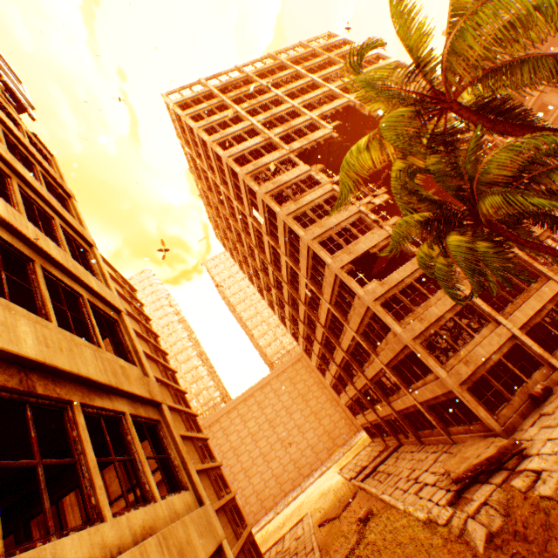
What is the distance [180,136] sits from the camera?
1396 inches

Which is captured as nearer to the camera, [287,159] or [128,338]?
[128,338]

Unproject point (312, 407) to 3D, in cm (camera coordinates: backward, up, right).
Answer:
(-5503, -2537, 662)

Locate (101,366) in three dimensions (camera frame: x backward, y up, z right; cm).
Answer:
(-492, -155, -313)

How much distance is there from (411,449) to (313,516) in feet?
49.2

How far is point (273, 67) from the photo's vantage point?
3397 centimetres

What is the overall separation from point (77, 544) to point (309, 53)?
4556 centimetres

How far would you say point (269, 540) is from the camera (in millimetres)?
32719

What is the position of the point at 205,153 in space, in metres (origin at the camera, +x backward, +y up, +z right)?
(-29.86, 13.39, -7.88)

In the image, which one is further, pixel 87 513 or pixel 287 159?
pixel 287 159

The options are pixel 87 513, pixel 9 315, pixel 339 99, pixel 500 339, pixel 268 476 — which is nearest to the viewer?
pixel 87 513

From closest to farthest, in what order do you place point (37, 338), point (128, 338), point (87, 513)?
point (87, 513) → point (37, 338) → point (128, 338)

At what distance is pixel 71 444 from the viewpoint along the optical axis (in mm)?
3539

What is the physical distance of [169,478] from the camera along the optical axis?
5918 mm

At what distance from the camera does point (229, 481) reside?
49312 mm

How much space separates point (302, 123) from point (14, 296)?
27.6 metres

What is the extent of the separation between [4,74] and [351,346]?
2693 centimetres

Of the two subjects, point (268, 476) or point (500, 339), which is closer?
point (500, 339)

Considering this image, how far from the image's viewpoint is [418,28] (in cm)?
698

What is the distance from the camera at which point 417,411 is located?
19.8 metres

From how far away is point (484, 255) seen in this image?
591 centimetres

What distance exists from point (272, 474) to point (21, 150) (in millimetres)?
56989

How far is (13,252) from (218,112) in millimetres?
30112
